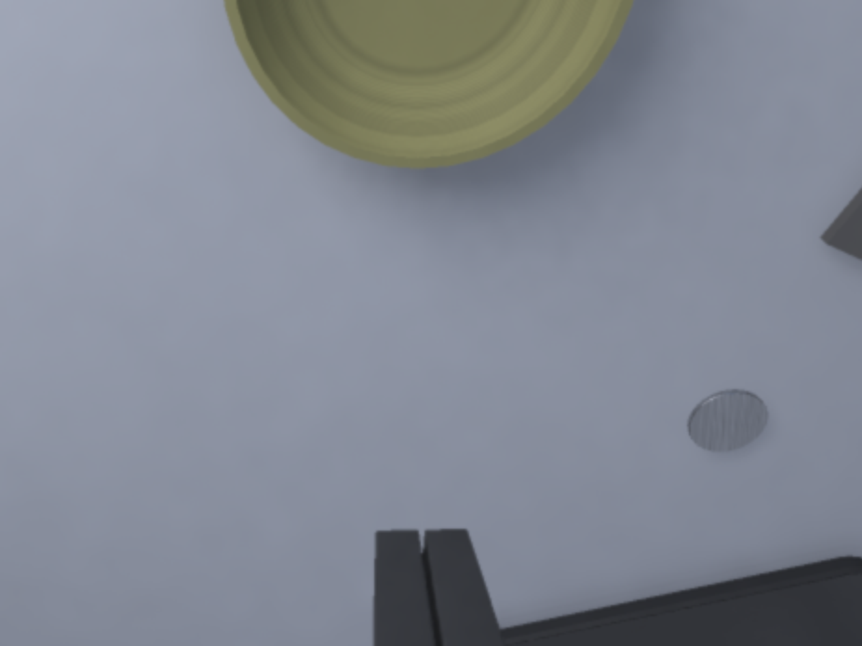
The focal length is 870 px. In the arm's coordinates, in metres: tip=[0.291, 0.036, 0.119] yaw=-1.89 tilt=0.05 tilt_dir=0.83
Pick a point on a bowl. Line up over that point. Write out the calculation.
Bowl: at (427, 12)
Spot straight below the gripper: (384, 184)
Gap right in the image ≈ 0.009 m
Gap up in the image ≈ 0.049 m
Image right, in the arm's axes = (cos(yaw), sin(yaw)) = (cos(-1.89), sin(-1.89)) = (-0.314, -0.949)
Image up, in the arm's axes = (-sin(yaw), cos(yaw)) = (0.949, -0.314)
Move = gap right × image right + gap up × image up = 0.009 × (-0.314, -0.949) + 0.049 × (0.949, -0.314) = (0.044, -0.024) m
Goal = tip + move = (0.291, 0.036) + (0.044, -0.024) = (0.335, 0.012) m
Length of the move = √(0.044² + (-0.024)²) = 0.050 m
Lined up to begin with (within 0.02 m)? 0.050 ≥ 0.02, so no
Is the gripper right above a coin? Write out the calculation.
Coin: at (727, 419)
Spot straight below the gripper: (384, 184)
Gap right in the image ≈ 0.116 m
Gap up in the image ≈ -0.083 m
Image right, in the arm's axes = (cos(yaw), sin(yaw)) = (cos(-1.89), sin(-1.89)) = (-0.314, -0.949)
Image up, in the arm's axes = (-sin(yaw), cos(yaw)) = (0.949, -0.314)
Move = gap right × image right + gap up × image up = 0.116 × (-0.314, -0.949) + (-0.083) × (0.949, -0.314) = (-0.115, -0.084) m
Goal = tip + move = (0.291, 0.036) + (-0.115, -0.084) = (0.176, -0.048) m
Length of the move = √((-0.115)² + (-0.084)²) = 0.142 m
Lined up (within 0.02 m)? 0.142 ≥ 0.02, so no
